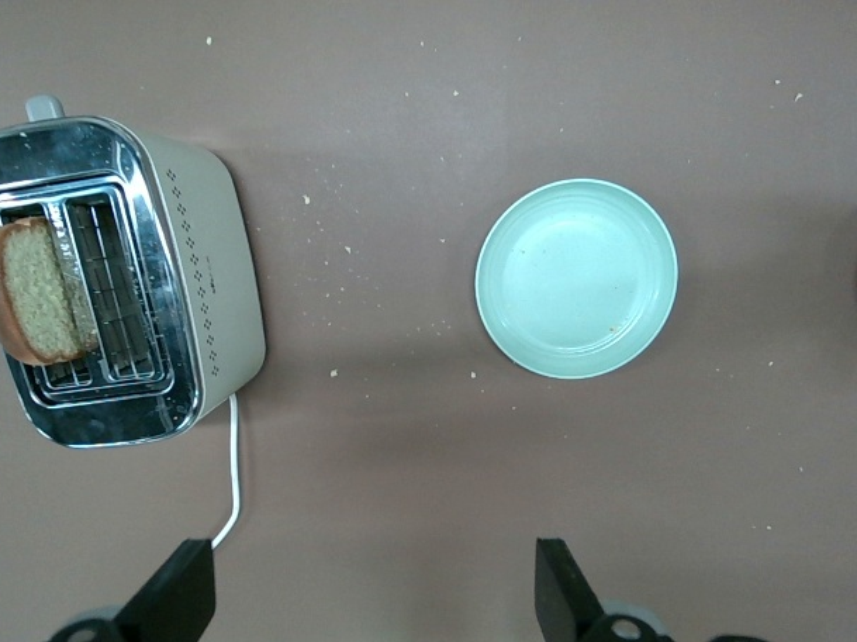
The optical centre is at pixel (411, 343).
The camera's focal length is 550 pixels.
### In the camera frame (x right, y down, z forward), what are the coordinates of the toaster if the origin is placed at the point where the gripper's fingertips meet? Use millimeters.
-185, -162, 226

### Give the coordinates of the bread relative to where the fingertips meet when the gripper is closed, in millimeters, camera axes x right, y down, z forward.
-259, -110, 208

